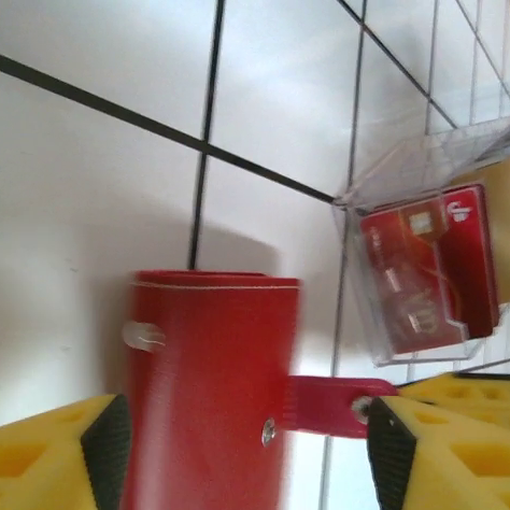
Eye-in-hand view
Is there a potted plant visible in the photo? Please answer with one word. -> No
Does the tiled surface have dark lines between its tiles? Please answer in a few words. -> Yes, it has dark lines
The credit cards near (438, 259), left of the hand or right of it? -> Right
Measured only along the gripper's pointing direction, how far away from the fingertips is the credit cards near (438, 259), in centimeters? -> 12.1cm
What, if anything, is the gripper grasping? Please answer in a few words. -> Nothing appears to be grasped
